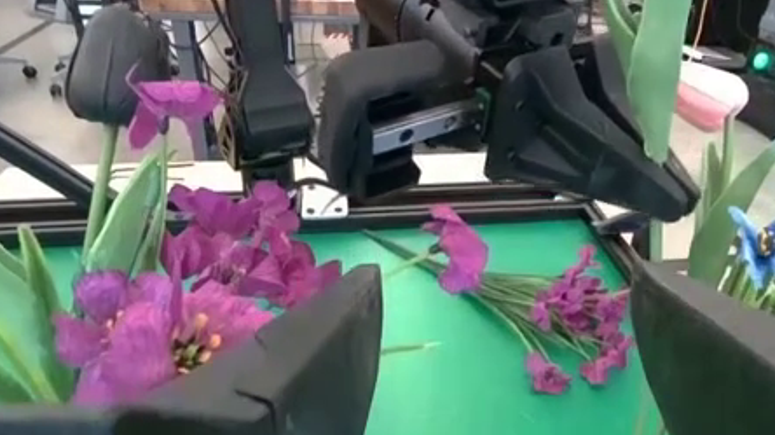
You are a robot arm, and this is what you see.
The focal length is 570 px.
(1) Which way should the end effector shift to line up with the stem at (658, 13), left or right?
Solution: Right.
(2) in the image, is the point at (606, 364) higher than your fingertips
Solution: No.
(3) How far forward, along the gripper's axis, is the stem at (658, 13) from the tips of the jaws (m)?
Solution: 0.097 meters.
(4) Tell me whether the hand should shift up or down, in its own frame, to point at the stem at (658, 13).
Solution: Up.
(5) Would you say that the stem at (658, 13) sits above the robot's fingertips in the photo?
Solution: Yes.
